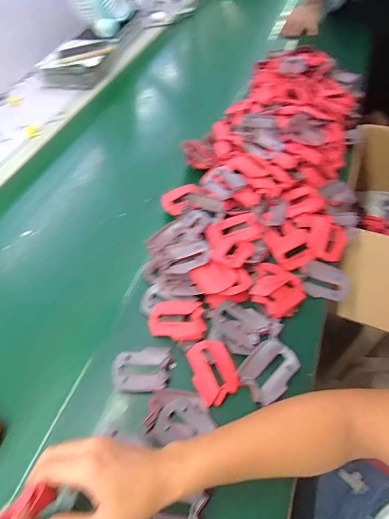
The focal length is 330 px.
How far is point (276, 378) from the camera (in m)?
0.44
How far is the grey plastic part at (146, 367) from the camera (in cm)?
46.3
